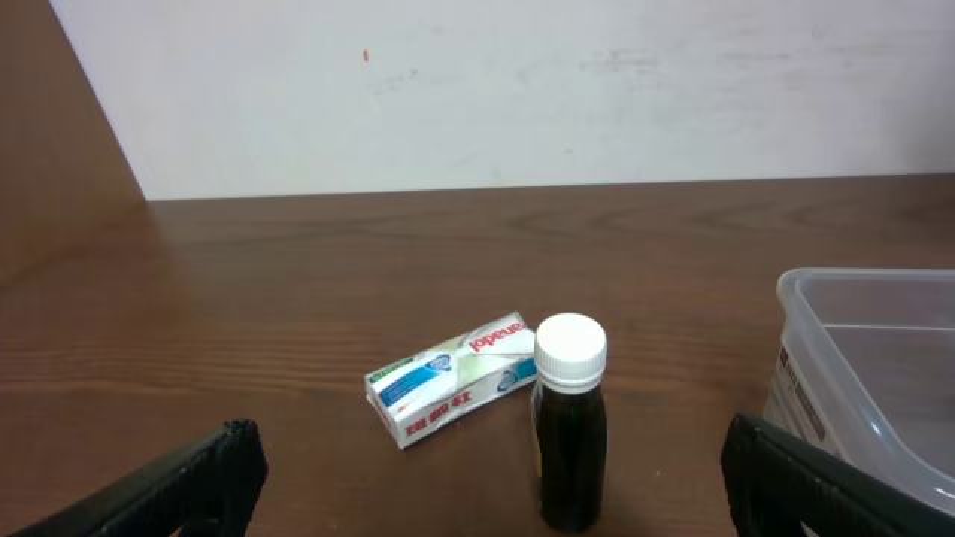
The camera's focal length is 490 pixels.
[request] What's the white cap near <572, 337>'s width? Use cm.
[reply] Roughly 3 cm
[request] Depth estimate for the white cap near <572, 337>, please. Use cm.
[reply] Roughly 20 cm
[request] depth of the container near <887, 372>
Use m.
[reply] Roughly 0.27 m
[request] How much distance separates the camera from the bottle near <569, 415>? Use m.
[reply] Roughly 0.20 m
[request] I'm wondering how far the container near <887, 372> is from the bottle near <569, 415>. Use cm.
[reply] Roughly 20 cm
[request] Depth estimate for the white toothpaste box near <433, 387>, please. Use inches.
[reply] Roughly 11 in
